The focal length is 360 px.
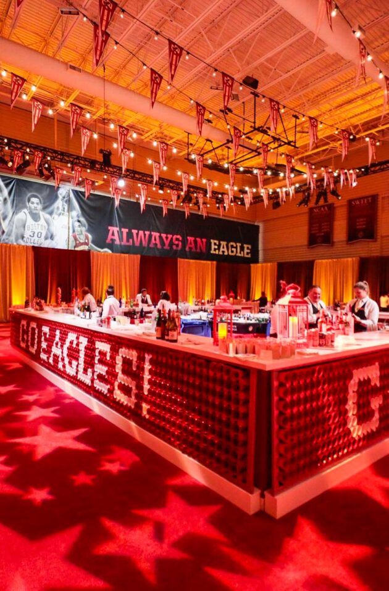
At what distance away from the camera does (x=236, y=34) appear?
302 inches

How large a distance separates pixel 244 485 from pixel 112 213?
39.7 ft

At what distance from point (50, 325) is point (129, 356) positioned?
7.98 feet

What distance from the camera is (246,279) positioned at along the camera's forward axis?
17.6 metres

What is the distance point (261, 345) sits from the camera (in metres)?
2.44

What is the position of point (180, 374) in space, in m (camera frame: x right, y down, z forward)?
(-0.11, 0.65, 2.90)

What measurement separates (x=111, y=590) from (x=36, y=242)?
11.5 m

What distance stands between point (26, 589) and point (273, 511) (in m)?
1.43

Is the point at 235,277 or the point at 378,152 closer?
the point at 378,152

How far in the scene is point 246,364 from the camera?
92.0 inches

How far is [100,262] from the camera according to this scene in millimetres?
13219

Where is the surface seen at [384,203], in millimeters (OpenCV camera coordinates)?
(6761, -3255, 12680)

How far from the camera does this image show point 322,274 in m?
14.3

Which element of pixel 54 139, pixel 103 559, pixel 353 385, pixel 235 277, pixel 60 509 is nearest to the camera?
pixel 103 559

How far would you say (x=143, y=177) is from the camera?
11836mm

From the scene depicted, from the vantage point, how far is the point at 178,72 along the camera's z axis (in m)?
9.12

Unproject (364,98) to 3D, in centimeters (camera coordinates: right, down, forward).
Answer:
(472, -548, 992)

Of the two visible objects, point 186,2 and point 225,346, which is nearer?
point 225,346

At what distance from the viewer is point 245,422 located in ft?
7.79

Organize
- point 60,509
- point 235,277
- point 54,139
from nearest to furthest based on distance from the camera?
1. point 60,509
2. point 54,139
3. point 235,277

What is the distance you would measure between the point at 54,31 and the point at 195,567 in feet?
32.8

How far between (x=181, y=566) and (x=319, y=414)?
1336 mm

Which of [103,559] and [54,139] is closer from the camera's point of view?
[103,559]
